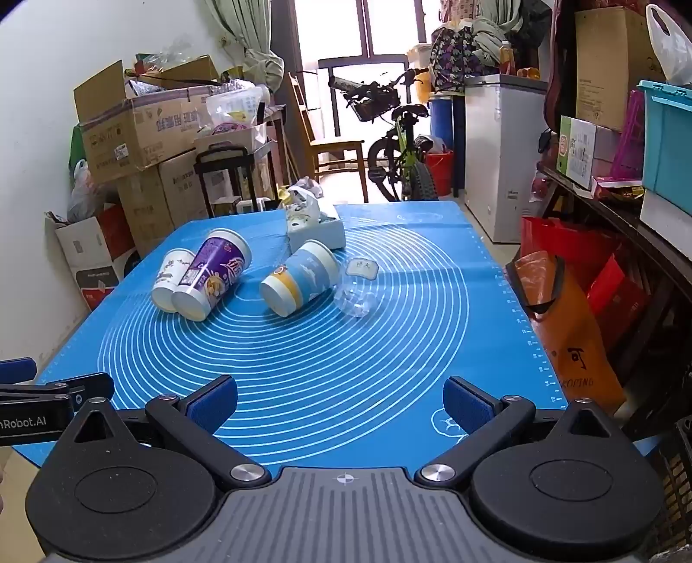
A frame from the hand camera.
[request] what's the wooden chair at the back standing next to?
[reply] a bicycle
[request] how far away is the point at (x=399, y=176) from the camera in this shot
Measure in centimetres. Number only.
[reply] 105.9
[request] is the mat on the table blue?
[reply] yes, the mat on the table is blue.
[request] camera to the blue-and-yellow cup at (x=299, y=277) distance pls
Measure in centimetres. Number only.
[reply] 35.5
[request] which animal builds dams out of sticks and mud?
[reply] a beaver
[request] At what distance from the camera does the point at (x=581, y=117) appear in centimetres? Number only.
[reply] 69.4
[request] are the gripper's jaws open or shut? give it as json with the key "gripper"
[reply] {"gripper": "open"}
